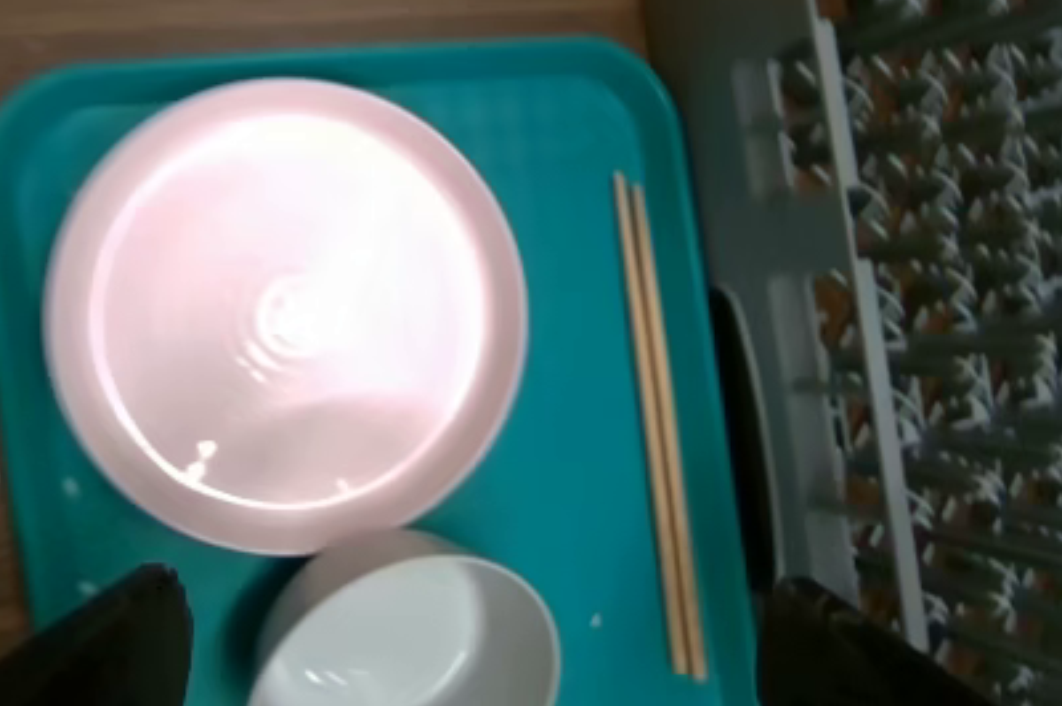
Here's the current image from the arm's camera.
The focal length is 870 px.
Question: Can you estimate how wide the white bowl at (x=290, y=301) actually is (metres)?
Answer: 0.189

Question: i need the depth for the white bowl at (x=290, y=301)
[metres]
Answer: 0.357

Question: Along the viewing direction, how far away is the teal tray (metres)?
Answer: 0.405

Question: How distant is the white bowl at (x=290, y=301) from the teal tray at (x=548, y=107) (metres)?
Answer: 0.151

